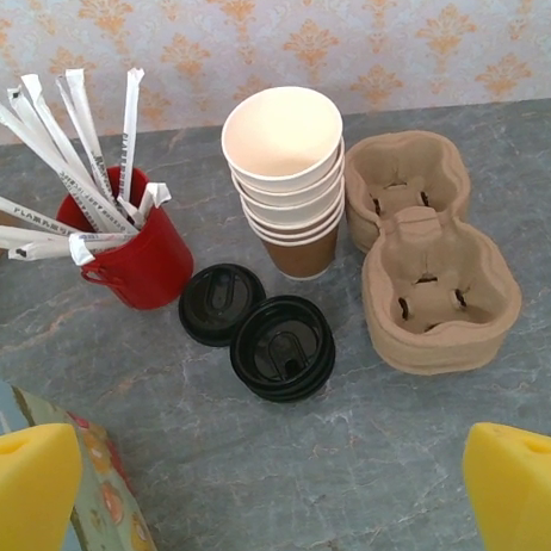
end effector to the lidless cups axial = 241mm
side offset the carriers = 128mm to the right
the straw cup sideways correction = 118mm to the left
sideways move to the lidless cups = 11mm to the right
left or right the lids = Right
